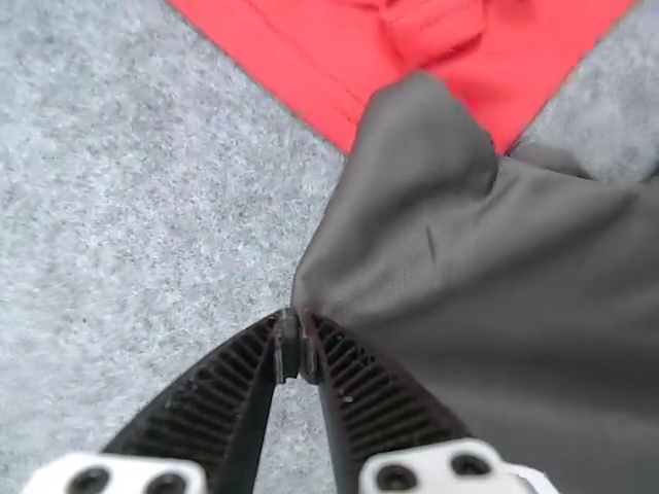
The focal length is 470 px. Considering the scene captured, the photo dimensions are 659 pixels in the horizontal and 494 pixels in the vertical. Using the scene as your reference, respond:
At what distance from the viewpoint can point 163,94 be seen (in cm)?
17.0

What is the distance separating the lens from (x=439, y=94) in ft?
0.49

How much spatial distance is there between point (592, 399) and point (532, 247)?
0.06 m

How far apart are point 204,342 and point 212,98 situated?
91 millimetres

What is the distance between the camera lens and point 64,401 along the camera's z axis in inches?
7.40

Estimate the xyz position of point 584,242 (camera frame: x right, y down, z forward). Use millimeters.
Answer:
(86, 0, 153)

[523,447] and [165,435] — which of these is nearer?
[165,435]

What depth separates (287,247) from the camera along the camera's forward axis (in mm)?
173

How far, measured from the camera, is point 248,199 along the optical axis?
17.2 cm

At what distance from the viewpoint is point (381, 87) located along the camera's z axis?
15.9 cm

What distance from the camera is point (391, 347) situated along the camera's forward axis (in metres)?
0.16

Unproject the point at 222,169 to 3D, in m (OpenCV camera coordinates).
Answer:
(-0.035, -0.027, 0.172)

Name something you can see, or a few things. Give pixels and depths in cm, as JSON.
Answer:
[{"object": "smooth dark olive shirt", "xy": [494, 268], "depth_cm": 15.6}]

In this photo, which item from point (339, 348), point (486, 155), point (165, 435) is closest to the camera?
point (165, 435)

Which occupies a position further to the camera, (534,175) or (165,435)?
(534,175)

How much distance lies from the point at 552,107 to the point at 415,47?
52 millimetres

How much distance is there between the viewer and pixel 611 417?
0.523 ft

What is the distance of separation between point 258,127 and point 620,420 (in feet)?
0.53
